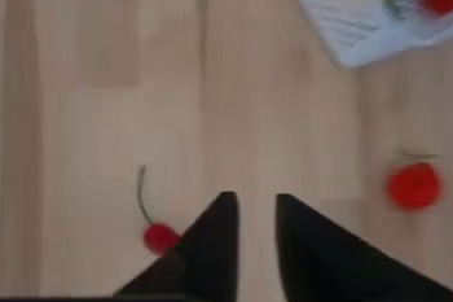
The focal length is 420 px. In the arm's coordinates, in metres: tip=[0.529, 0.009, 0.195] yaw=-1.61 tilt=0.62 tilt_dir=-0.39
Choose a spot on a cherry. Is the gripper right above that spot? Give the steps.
Cherry: pixel (158, 235)
Where the gripper would land: (168, 231)
Offset right in the picture ≈ -0.007 m
Offset up in the picture ≈ -0.003 m
Picture right, in the arm's axes = (cos(yaw), sin(yaw)) = (cos(-1.61), sin(-1.61)) = (-0.039, -0.999)
Picture up, in the arm's axes = (-sin(yaw), cos(yaw)) = (0.999, -0.039)
Move = offset right × picture right + offset up × picture up = -0.007 × (-0.039, -0.999) + (-0.003) × (0.999, -0.039) = (-0.003, 0.007) m
Goal = tip + move = (0.529, 0.009) + (-0.003, 0.007) = (0.526, 0.016) m
Length of the move = √((-0.003)² + 0.007²) = 0.008 m
Lined up (within 0.02 m)? 0.008 < 0.02, so yes
